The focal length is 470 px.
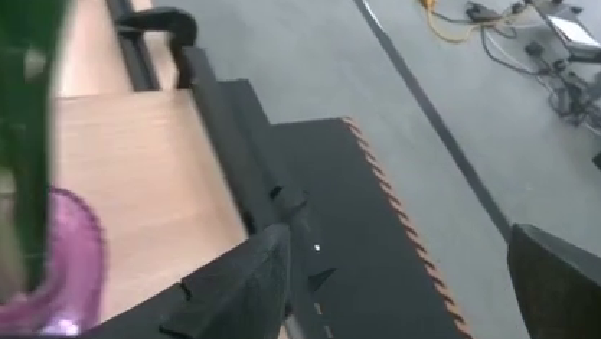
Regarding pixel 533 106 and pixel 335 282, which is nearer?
pixel 335 282

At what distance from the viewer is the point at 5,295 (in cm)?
12.5

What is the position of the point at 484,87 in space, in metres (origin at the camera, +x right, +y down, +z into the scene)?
(0.943, -0.420, 2.289)

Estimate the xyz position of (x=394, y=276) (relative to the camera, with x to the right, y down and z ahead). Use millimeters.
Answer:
(297, 335, 1454)

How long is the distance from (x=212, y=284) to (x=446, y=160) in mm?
1912

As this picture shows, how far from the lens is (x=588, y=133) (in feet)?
7.807

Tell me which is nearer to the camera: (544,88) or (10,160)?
(10,160)

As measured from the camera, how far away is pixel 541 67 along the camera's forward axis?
2.605 metres

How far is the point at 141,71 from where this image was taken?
46.2cm

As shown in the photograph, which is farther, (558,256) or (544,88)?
(544,88)

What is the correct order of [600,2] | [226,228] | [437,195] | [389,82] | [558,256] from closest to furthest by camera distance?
[558,256]
[226,228]
[437,195]
[389,82]
[600,2]

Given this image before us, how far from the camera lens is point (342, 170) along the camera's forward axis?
1633 mm

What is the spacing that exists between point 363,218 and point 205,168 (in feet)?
4.335

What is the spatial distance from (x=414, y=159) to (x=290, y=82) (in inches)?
22.57

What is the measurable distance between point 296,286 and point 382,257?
1.311 meters

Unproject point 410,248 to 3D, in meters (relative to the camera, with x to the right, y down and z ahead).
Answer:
(0.368, 0.264, 1.536)

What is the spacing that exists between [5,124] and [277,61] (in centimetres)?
184.2

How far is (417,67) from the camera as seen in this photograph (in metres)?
2.186

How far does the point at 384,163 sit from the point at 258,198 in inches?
60.67

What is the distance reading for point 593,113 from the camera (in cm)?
243.6

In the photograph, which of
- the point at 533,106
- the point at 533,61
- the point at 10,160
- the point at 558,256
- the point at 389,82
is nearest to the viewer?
the point at 558,256

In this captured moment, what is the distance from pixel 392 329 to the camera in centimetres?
134.6

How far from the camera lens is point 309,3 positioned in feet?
7.169
